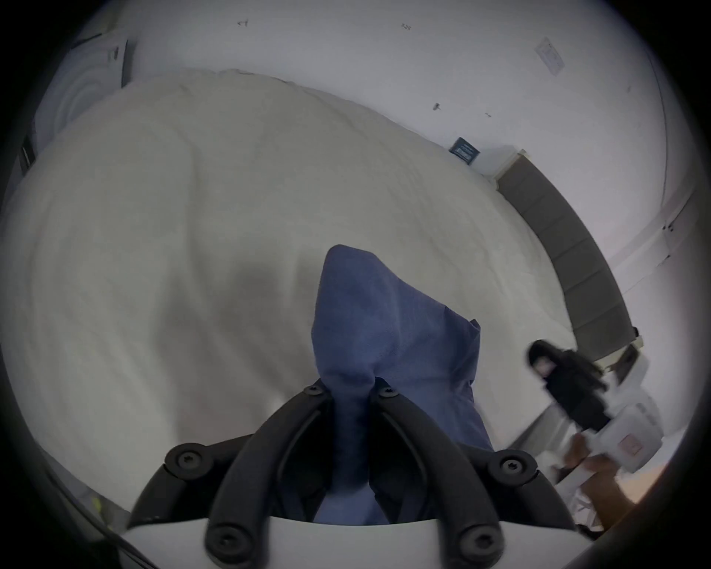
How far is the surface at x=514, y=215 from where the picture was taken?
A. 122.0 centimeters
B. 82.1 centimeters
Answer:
B
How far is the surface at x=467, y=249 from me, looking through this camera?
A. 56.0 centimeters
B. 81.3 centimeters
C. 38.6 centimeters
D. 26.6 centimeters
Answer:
C
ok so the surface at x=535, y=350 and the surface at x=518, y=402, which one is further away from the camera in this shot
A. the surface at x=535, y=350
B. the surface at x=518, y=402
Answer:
A
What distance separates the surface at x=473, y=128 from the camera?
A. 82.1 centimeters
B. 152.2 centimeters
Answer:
A
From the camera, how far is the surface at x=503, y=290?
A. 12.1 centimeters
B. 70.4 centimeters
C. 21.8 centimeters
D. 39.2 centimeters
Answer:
D
